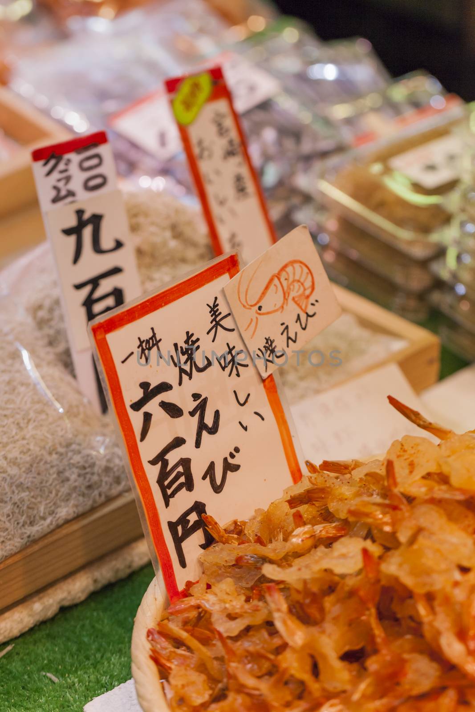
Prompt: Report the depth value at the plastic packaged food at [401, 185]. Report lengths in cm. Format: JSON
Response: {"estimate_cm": 96.3}

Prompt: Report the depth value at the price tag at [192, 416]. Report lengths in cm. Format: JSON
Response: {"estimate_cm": 55.1}

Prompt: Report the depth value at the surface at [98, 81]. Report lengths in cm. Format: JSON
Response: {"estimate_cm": 123.4}

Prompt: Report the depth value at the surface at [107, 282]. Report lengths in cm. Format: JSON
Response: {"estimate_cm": 69.9}

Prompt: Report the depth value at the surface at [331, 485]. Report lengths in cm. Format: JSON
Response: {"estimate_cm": 53.1}

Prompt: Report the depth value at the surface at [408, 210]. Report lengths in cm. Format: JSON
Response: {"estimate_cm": 93.6}

